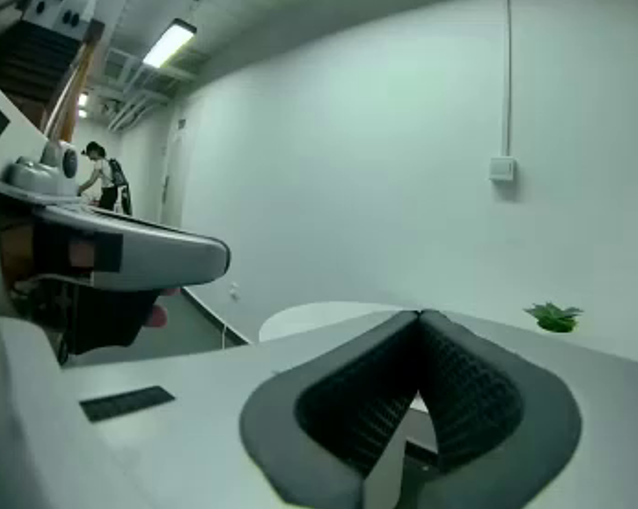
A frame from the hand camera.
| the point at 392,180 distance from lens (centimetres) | 112.1 |
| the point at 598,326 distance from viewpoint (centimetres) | 61.7 |
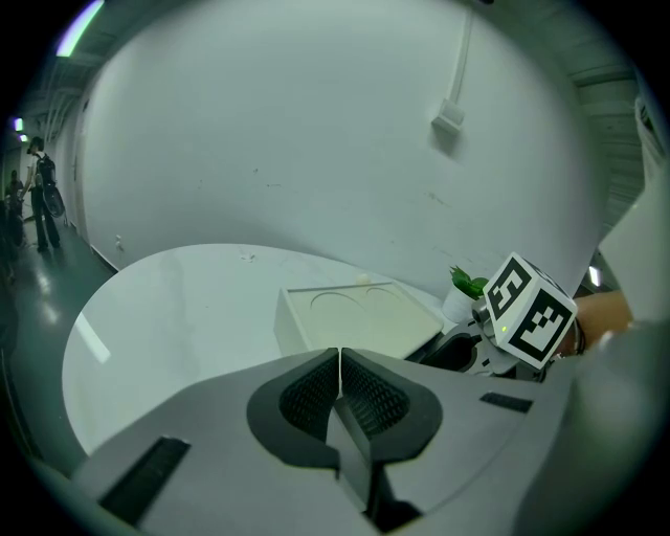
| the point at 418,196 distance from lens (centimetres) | 43.5 |
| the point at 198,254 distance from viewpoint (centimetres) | 30.2 |
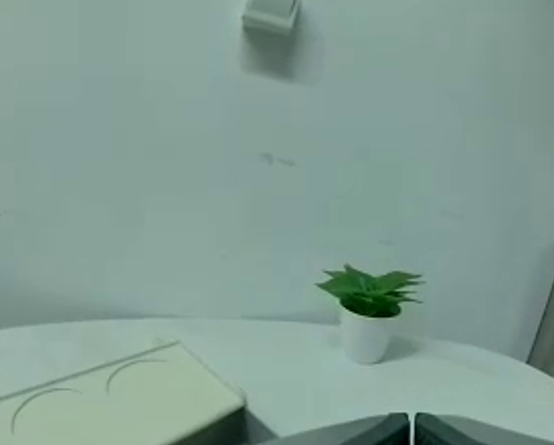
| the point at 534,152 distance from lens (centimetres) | 61.5 |
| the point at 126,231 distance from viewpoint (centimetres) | 57.2 |
